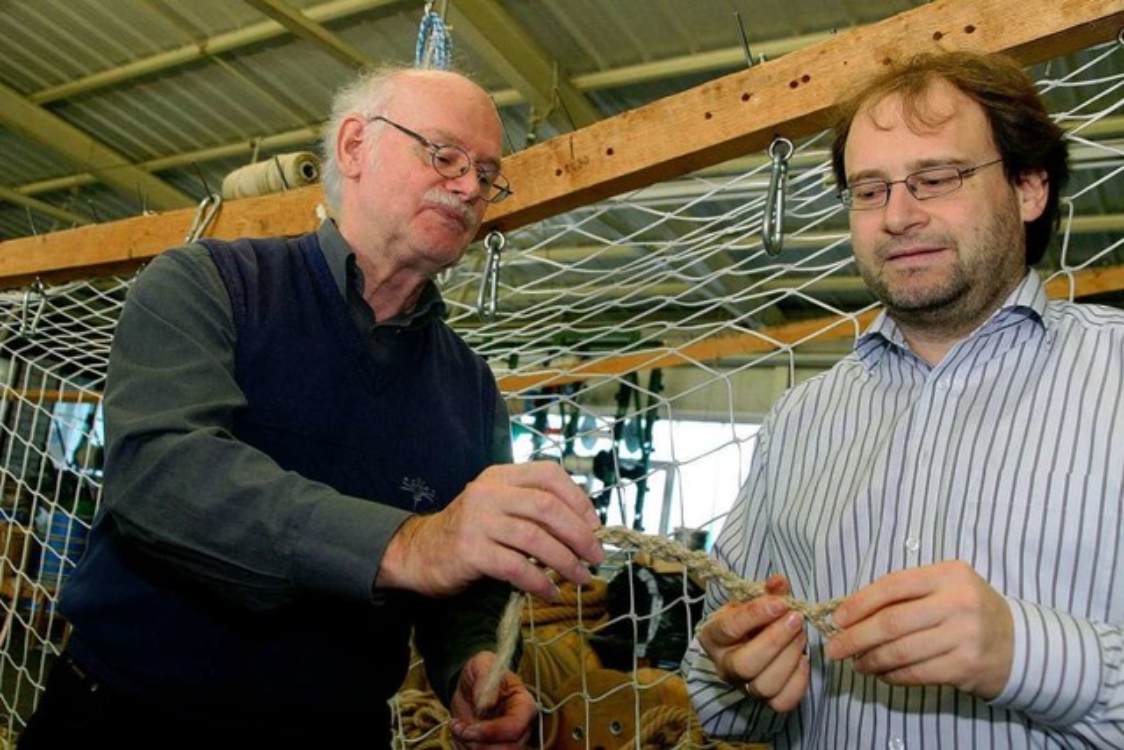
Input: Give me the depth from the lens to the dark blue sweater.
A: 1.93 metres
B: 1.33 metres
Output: B
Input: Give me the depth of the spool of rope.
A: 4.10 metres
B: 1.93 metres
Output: B
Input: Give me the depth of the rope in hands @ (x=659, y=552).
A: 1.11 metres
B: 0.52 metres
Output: A
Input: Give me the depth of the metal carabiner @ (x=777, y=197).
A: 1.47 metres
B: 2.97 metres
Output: A
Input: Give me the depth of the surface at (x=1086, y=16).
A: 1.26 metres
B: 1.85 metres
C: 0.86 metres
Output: A
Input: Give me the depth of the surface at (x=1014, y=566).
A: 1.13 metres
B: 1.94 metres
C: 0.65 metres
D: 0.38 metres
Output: A
